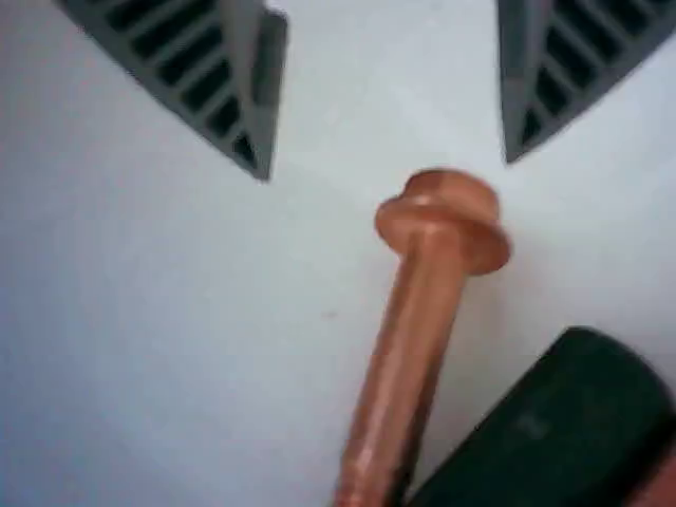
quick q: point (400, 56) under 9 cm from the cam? no
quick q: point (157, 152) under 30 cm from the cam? yes
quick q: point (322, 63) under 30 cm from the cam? yes
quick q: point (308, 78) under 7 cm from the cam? no
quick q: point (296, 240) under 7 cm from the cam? no
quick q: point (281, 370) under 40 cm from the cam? yes
